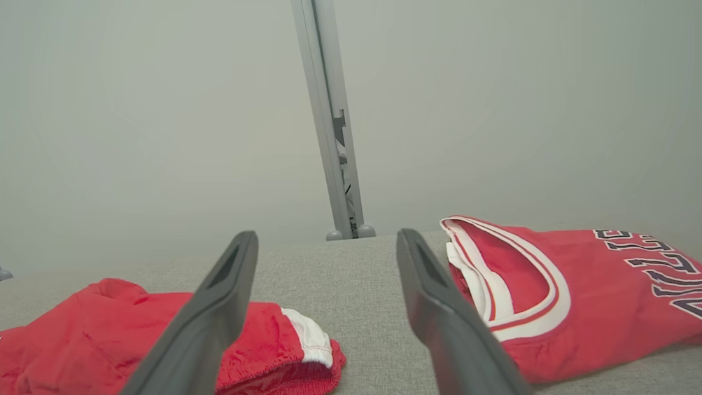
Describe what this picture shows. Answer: Two red garments with white trim lie on a grey surface on either side of a pair of dark gripper fingers, with pale grey panels and metal strips behind them.
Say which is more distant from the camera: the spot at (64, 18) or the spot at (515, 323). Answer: The spot at (64, 18)
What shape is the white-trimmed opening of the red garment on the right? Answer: A rounded, curved loop
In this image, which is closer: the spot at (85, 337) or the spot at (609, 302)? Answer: The spot at (85, 337)
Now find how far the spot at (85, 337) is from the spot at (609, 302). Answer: 37.2 centimetres
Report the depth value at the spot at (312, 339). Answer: 24.9 centimetres
